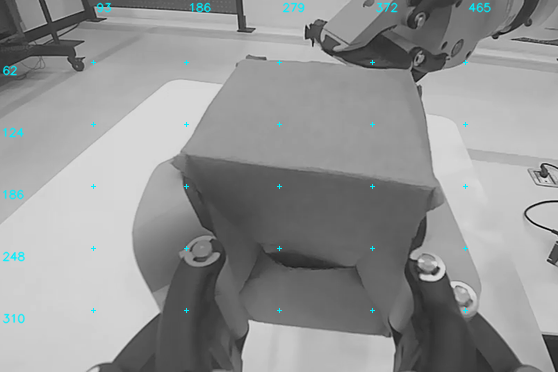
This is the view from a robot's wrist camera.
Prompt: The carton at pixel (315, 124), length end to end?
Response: I'd say 11.1 centimeters.

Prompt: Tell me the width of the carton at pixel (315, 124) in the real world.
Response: Around 7.8 centimeters, I'd say.

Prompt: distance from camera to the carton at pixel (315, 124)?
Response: 11.4 centimeters.

